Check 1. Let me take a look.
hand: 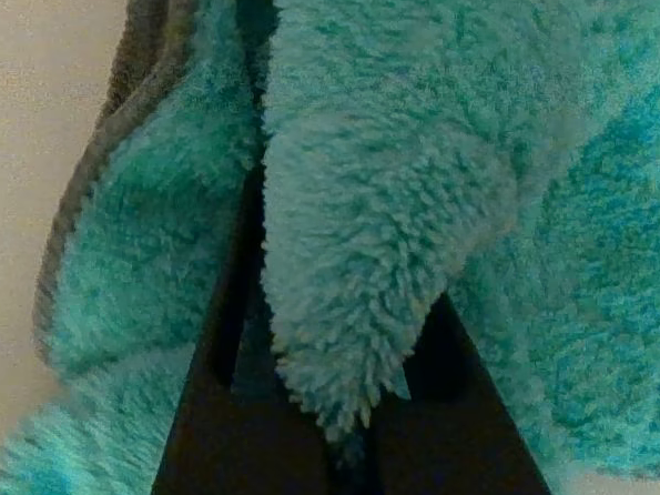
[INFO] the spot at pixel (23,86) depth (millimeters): 157
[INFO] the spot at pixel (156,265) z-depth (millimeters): 123
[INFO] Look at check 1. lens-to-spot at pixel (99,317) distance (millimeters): 123
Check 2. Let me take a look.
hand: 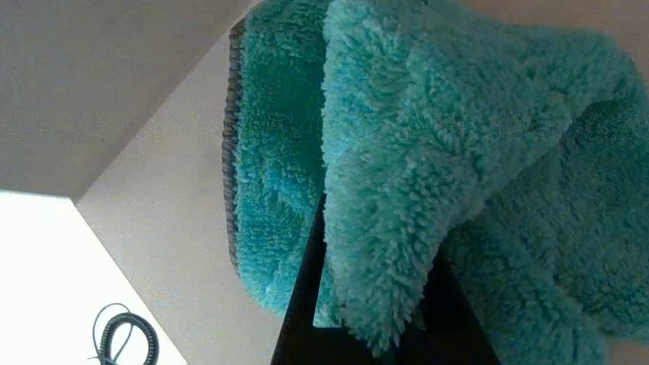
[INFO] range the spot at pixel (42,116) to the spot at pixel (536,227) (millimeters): 175
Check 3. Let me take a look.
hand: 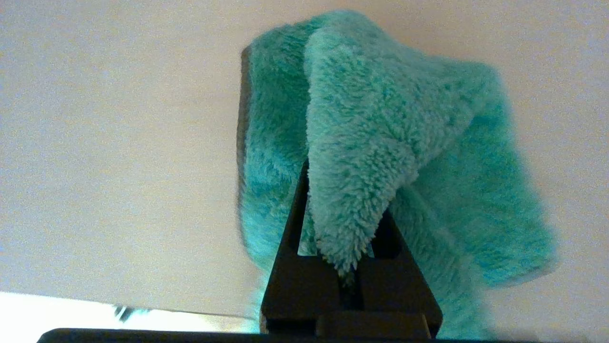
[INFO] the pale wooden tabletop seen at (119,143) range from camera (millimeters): 194
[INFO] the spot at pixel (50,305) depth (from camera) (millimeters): 192
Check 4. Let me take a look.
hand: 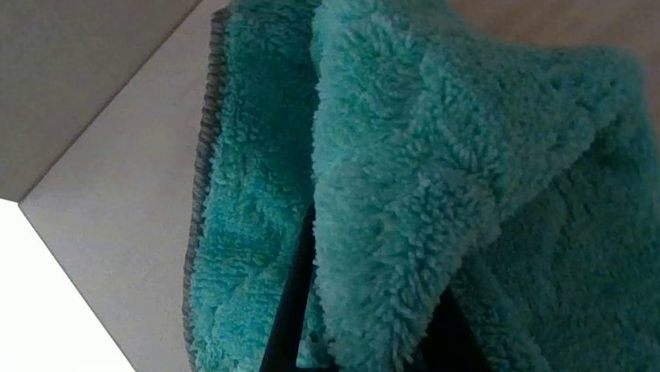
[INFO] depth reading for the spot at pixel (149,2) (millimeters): 185
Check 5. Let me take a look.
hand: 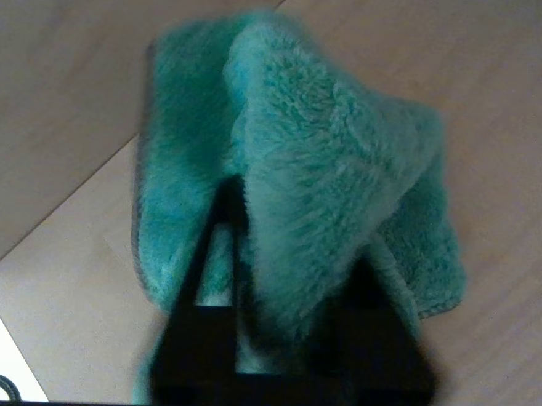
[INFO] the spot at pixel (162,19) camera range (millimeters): 179
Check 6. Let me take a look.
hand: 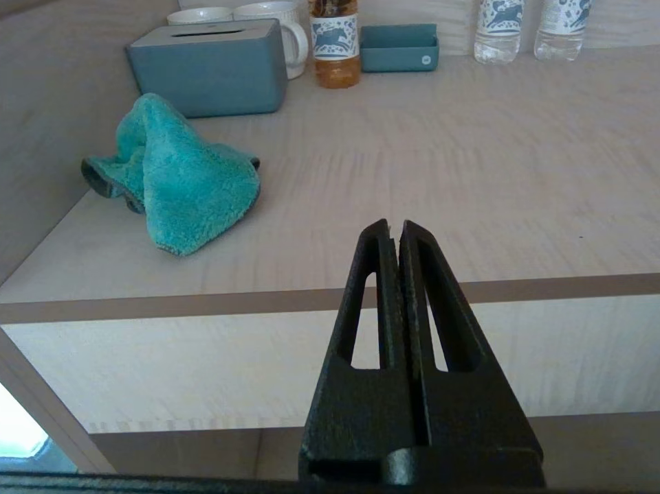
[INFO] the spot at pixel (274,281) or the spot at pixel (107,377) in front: spot at pixel (274,281)
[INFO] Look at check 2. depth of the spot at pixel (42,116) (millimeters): 170
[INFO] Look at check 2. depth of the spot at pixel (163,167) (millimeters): 196
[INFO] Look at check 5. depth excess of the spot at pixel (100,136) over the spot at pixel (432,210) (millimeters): 46
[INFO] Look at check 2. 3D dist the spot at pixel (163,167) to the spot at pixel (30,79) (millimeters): 58
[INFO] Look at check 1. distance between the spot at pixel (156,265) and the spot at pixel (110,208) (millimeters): 12
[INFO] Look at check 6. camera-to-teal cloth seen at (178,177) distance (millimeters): 357
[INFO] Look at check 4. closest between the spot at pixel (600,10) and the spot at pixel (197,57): spot at pixel (600,10)
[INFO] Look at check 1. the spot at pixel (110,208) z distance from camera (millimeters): 120
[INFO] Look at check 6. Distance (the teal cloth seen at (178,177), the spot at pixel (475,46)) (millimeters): 519
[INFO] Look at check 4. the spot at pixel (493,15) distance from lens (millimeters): 167
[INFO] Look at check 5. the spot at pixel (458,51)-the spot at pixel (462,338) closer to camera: spot at pixel (462,338)
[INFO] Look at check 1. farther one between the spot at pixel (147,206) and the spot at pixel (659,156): spot at pixel (659,156)
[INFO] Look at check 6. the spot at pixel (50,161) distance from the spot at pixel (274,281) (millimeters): 234
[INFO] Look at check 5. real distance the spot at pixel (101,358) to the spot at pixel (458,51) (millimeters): 235
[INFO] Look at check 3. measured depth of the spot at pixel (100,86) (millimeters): 203
